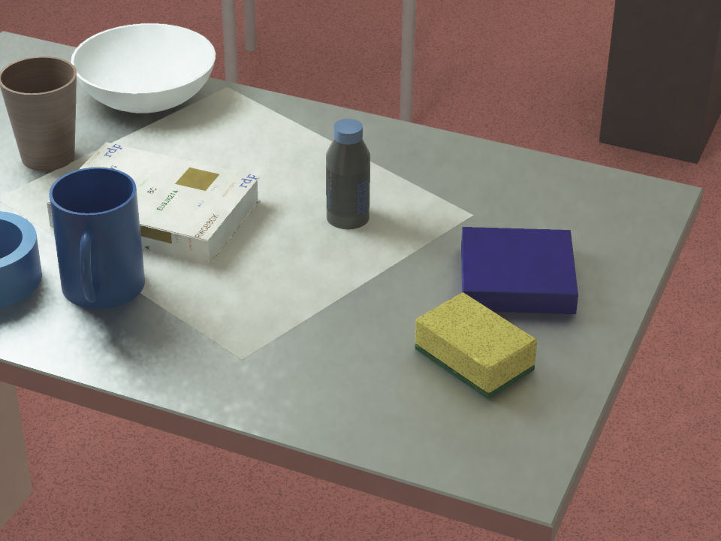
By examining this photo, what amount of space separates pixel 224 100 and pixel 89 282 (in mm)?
457

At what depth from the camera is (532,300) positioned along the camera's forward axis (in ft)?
5.051

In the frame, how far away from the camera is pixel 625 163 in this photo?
3376 millimetres

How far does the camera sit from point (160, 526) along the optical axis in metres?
2.502

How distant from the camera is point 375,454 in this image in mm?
1385

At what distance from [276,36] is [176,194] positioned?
87.53 inches

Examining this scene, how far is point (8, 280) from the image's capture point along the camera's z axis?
153.7 centimetres

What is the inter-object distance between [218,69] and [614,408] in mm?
1424

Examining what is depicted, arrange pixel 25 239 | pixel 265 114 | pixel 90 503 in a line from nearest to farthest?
pixel 25 239, pixel 265 114, pixel 90 503

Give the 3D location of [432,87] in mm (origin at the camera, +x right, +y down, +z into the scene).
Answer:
(166, -424, 3632)

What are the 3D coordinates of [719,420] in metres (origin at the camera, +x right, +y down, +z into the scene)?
(0.622, 0.260, 2.715)

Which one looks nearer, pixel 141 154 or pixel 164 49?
pixel 141 154

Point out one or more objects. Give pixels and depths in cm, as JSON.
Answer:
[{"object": "book", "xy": [182, 201], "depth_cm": 164.6}, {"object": "sponge", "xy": [475, 345], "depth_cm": 145.0}]

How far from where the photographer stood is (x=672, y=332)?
9.546 feet

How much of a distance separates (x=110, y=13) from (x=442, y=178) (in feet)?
7.704

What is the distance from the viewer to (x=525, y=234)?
1613 millimetres

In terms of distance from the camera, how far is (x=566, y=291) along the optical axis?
1.537 meters

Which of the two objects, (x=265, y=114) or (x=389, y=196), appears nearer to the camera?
(x=389, y=196)
